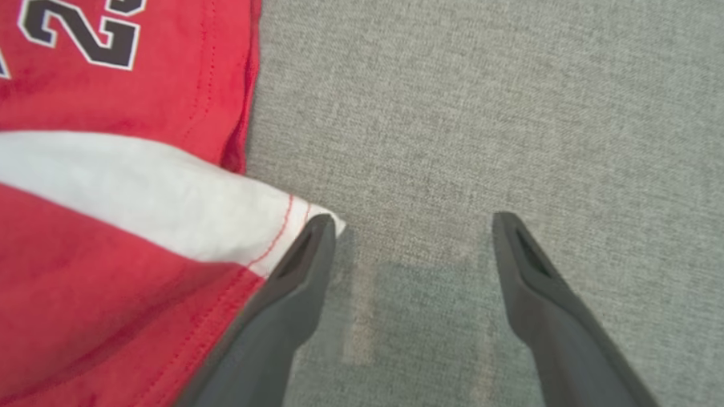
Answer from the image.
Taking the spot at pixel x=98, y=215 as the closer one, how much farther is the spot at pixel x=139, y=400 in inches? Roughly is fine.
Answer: 1 in
